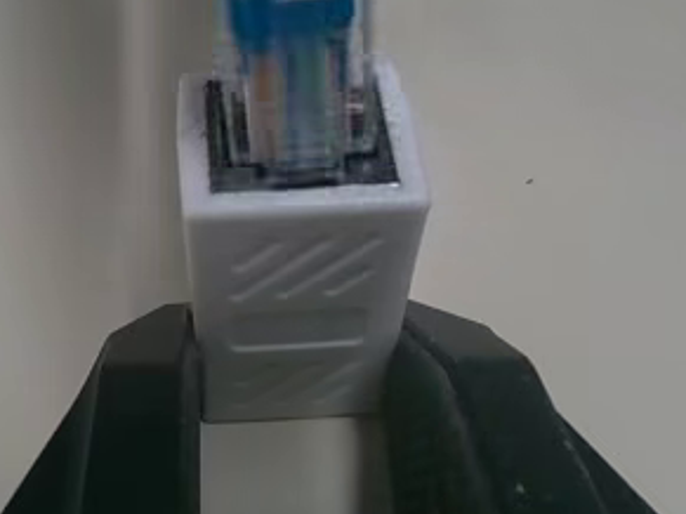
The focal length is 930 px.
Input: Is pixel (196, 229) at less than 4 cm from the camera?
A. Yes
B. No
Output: B
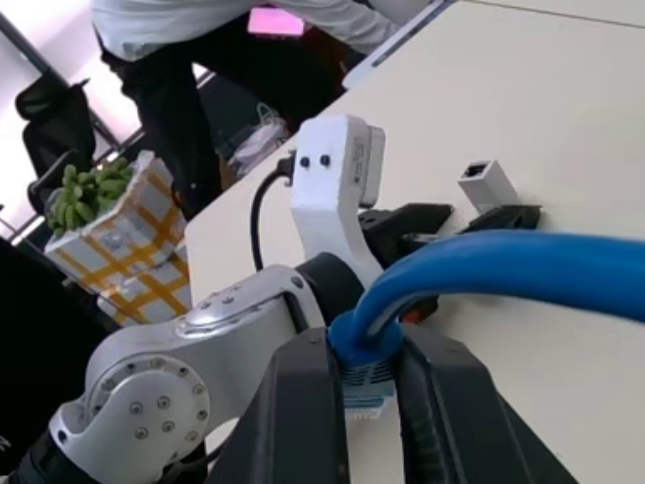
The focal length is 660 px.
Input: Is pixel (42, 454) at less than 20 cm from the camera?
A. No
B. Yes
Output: A
